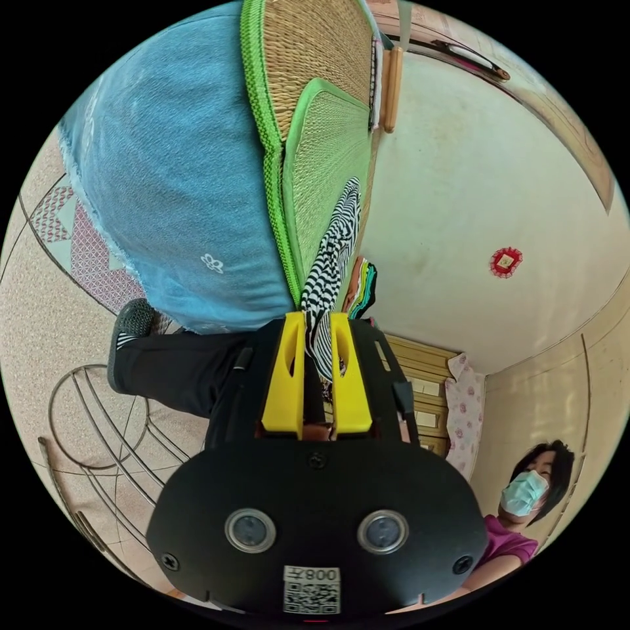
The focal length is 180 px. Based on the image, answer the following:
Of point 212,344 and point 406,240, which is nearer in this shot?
point 212,344

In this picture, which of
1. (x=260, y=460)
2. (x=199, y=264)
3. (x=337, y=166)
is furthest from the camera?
(x=337, y=166)

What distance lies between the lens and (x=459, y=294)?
1.432 meters

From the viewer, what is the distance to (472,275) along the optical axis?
1217 mm

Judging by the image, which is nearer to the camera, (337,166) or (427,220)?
(337,166)

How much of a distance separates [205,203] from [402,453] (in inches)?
6.79

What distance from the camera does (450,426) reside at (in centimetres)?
163.8

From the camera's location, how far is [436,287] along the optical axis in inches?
58.51

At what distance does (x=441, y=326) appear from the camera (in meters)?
1.886

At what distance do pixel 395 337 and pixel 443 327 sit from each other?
0.670 metres

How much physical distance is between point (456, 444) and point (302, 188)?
8.859 feet

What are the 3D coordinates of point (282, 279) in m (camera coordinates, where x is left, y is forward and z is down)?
(0.036, 0.194, -0.044)

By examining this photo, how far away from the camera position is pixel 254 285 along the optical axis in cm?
19.2

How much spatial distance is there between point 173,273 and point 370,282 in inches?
52.44

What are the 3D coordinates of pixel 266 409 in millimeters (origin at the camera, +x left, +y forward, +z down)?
(19, 66, 35)

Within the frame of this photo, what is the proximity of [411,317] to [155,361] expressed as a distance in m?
2.201

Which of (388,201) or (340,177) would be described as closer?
(340,177)

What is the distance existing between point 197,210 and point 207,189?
0.062 feet

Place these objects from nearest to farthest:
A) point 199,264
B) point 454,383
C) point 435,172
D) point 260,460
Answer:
point 260,460 < point 199,264 < point 435,172 < point 454,383

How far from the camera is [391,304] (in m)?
1.908

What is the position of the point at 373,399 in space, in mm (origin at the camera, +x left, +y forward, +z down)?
(-24, 70, 33)

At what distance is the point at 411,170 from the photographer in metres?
0.813

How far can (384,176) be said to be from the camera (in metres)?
0.916
